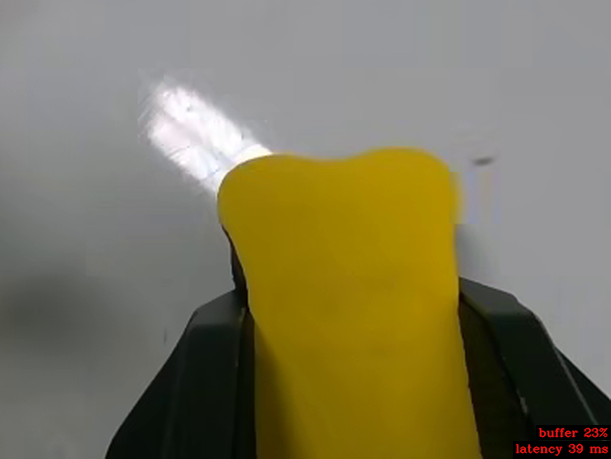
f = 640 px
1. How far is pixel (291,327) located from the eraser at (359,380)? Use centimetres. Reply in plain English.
Between pixel (291,327) and the eraser at (359,380), the distance is 1.2 centimeters.
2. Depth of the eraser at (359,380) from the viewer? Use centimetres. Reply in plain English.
The eraser at (359,380) sits 8.4 centimeters from the camera.
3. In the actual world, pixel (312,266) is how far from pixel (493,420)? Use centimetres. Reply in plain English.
A straight line from pixel (312,266) to pixel (493,420) would be 3.2 centimeters long.
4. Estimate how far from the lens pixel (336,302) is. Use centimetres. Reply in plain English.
Pixel (336,302) appears at a camera distance of 9.0 centimeters.
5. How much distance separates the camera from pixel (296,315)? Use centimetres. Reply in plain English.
Pixel (296,315) is at a depth of 8.9 centimeters.
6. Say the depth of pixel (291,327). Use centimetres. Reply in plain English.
The distance between the lens and pixel (291,327) is 8.8 centimeters.
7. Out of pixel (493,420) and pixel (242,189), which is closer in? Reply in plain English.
Between pixel (242,189) and pixel (493,420), the nearer to the camera turns out to be pixel (493,420).
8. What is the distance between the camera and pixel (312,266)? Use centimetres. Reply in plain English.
From the lens, pixel (312,266) is about 9.2 centimeters away.
